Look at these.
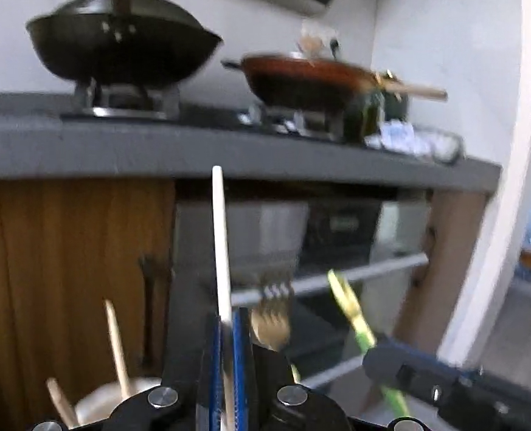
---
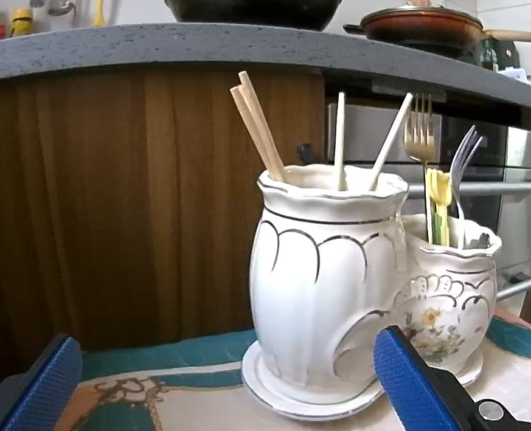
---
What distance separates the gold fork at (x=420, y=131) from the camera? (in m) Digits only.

0.290

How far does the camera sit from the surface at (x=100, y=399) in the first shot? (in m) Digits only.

0.179

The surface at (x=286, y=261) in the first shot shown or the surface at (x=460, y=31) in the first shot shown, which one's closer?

surface at (x=286, y=261) in the first shot shown

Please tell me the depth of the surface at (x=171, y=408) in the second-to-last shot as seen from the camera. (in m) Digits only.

0.072

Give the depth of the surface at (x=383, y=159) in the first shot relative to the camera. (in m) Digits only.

0.566

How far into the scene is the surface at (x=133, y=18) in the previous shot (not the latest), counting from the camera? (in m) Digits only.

0.442

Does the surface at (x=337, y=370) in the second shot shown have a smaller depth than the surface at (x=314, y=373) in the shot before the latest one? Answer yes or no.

Yes

